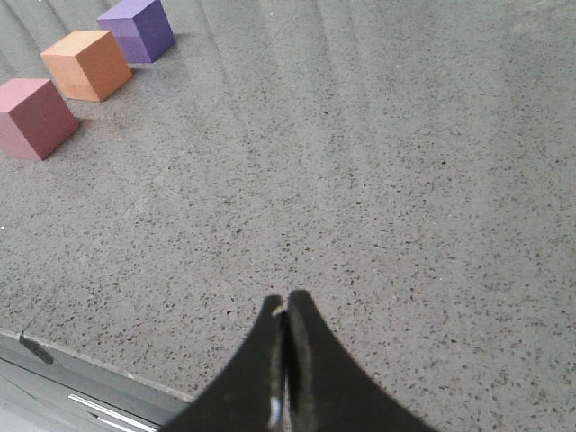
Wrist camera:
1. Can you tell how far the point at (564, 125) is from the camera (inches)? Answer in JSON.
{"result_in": 13.2}
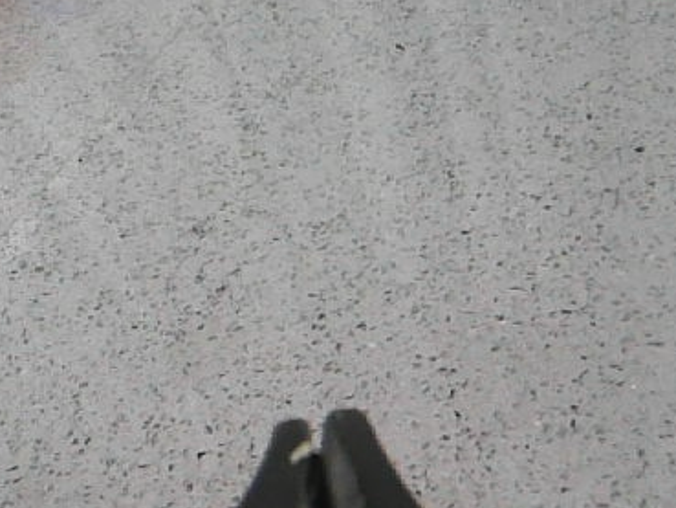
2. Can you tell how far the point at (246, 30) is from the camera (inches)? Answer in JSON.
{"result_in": 17.7}
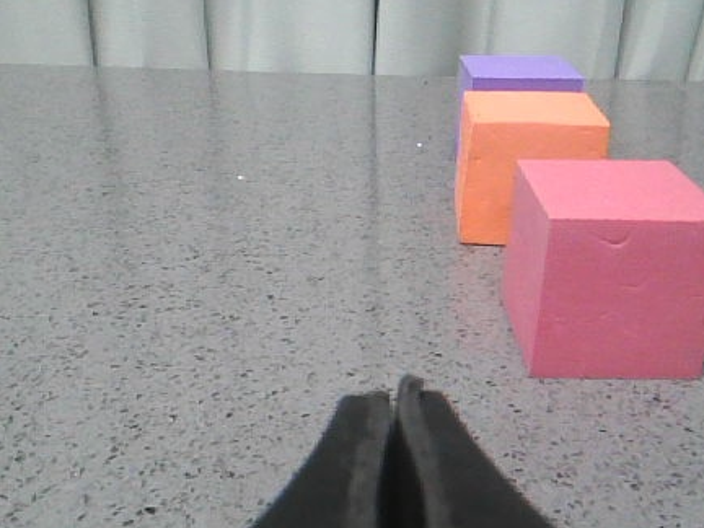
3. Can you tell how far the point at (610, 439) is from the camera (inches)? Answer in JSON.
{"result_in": 9.6}
